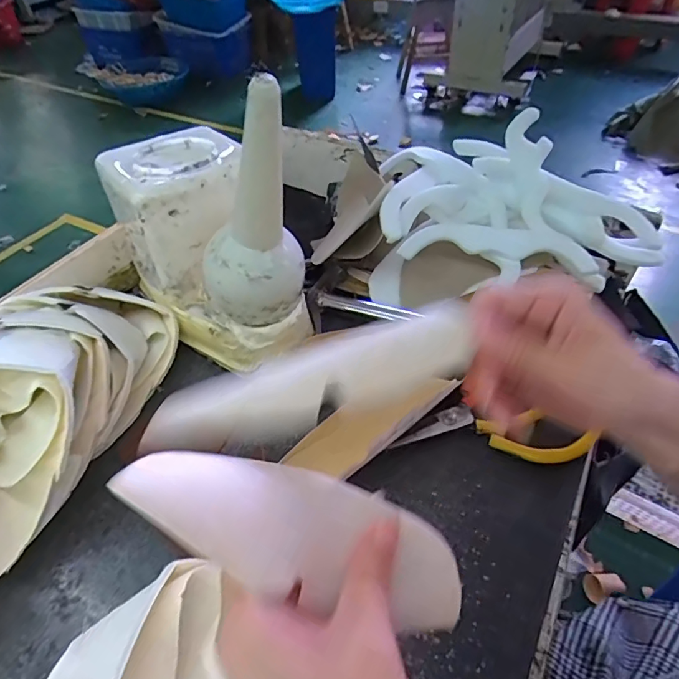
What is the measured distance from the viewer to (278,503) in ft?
0.694

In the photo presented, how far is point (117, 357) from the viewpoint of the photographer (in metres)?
0.426

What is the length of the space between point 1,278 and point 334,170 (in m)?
1.852

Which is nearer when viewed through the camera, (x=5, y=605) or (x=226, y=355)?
(x=5, y=605)

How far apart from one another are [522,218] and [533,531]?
0.324m

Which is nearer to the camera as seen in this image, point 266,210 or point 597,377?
point 597,377

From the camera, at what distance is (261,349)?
17.81 inches

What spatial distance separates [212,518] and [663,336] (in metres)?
0.581

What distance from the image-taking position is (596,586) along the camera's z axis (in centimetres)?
101.7

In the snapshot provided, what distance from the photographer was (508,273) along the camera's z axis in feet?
1.660

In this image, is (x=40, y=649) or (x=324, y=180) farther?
(x=324, y=180)

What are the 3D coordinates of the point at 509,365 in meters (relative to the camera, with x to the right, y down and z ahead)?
(0.087, 0.013, 0.249)

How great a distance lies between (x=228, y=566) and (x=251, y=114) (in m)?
0.272

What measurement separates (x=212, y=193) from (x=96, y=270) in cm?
20.4

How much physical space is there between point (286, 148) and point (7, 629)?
66.1cm

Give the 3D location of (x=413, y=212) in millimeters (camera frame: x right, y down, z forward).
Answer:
(76, -129, 497)

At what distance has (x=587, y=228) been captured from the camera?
0.488 meters

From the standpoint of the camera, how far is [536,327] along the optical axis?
0.252 meters

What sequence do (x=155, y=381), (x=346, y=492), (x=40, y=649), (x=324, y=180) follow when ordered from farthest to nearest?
(x=324, y=180) → (x=155, y=381) → (x=40, y=649) → (x=346, y=492)

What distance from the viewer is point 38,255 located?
81.54 inches

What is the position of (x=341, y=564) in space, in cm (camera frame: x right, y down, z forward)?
(0.1, 9.6, 20.7)

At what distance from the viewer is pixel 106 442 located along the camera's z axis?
0.418 meters

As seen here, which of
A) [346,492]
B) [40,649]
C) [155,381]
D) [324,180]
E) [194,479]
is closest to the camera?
[194,479]
